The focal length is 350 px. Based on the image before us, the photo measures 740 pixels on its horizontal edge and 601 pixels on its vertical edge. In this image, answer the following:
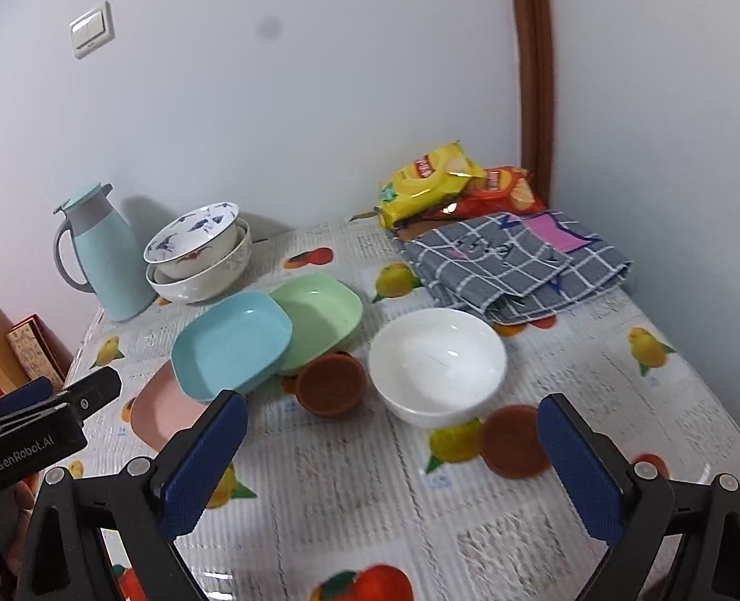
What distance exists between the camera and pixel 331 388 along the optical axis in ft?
1.11

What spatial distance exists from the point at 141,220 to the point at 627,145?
884mm

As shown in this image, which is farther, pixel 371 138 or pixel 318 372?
pixel 371 138

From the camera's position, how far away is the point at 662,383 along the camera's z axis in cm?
26.4

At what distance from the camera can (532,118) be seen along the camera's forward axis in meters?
0.58

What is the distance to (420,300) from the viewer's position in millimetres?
443

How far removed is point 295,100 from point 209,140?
16.8 cm

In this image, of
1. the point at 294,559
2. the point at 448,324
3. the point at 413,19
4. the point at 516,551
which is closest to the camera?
the point at 516,551

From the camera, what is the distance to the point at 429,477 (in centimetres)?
26.9

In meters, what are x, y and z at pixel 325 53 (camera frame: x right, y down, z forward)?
(-0.083, -0.419, 0.478)

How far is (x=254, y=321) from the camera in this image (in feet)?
1.30

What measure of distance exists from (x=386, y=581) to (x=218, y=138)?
65.8 centimetres

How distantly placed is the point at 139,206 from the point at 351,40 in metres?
0.49

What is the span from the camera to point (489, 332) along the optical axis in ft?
1.02

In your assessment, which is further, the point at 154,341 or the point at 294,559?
the point at 154,341

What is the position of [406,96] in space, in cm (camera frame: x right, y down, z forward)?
(6.2, -37.3, 55.4)

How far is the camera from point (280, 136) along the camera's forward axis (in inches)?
21.75

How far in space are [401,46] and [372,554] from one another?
0.71m

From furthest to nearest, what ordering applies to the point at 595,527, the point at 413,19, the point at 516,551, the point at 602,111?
the point at 413,19
the point at 602,111
the point at 516,551
the point at 595,527

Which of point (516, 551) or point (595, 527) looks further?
point (516, 551)

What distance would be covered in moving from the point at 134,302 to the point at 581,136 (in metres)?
0.87

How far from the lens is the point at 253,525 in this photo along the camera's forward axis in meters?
0.25

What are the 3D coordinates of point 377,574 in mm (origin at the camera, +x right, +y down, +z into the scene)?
(2, 215, 209)
